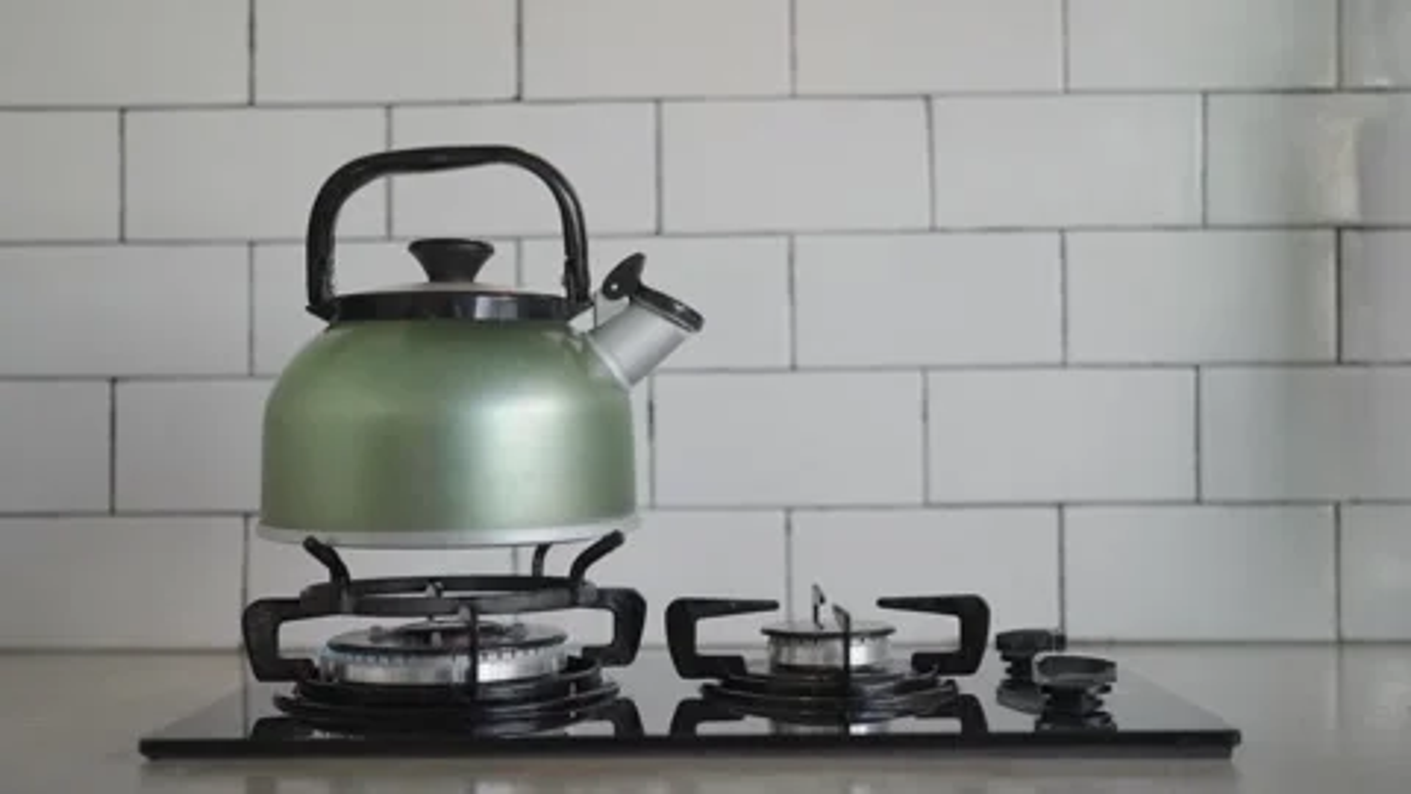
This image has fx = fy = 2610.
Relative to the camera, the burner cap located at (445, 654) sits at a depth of 1.521m.
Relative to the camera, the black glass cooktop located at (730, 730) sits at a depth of 1.485m.
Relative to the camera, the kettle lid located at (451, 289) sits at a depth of 1.569m.
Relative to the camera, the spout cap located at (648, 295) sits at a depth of 1.618m.
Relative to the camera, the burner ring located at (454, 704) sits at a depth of 1.498m.
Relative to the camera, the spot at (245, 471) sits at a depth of 1.946m.
